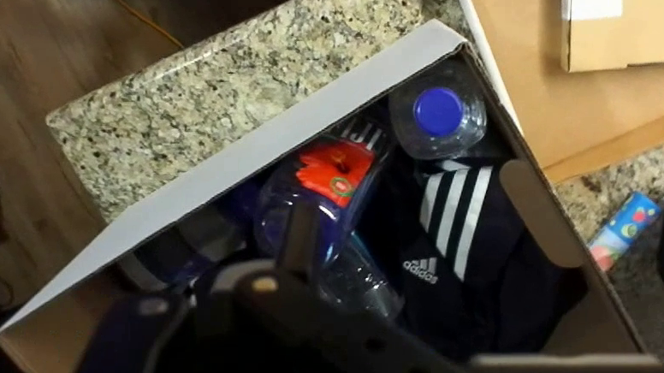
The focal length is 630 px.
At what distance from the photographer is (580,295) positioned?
0.58 metres

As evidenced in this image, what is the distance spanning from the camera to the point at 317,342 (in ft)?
0.30

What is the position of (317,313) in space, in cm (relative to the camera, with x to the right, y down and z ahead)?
(-0.2, 2.1, 10.7)

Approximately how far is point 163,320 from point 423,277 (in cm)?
45.4

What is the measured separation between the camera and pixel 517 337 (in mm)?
563

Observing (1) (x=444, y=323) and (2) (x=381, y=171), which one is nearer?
(2) (x=381, y=171)

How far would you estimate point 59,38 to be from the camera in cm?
153.6

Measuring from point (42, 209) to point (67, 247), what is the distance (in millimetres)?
119

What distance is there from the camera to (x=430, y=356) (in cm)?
9.0

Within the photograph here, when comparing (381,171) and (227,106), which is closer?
(381,171)

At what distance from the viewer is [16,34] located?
154.0 cm

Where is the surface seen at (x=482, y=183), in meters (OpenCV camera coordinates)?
(0.123, -0.002, 0.506)

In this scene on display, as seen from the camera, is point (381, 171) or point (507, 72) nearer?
point (381, 171)

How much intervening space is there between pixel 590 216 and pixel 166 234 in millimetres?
454

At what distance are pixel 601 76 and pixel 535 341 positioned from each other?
0.28m

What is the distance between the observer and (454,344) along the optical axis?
57.4 cm

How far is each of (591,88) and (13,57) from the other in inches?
55.13

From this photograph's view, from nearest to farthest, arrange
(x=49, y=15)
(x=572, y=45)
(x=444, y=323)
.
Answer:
1. (x=444, y=323)
2. (x=572, y=45)
3. (x=49, y=15)

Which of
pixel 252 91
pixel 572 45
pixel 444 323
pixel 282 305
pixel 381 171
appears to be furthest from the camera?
pixel 252 91

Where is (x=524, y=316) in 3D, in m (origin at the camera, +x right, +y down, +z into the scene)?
(0.172, 0.115, 0.549)

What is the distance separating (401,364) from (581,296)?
0.55 metres

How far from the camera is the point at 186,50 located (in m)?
0.66

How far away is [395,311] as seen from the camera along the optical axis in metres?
0.54
